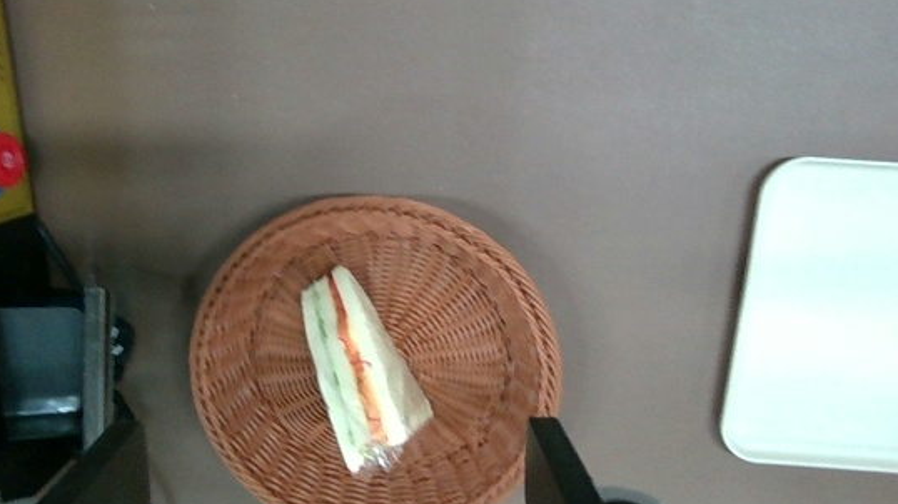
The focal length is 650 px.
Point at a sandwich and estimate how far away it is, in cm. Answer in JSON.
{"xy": [358, 372], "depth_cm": 46.7}
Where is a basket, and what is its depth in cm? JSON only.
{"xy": [267, 438], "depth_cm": 55.6}
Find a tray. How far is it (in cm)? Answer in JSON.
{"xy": [845, 319], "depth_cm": 53.4}
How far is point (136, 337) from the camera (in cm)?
57.1
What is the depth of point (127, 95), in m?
0.529
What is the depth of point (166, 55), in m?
0.521
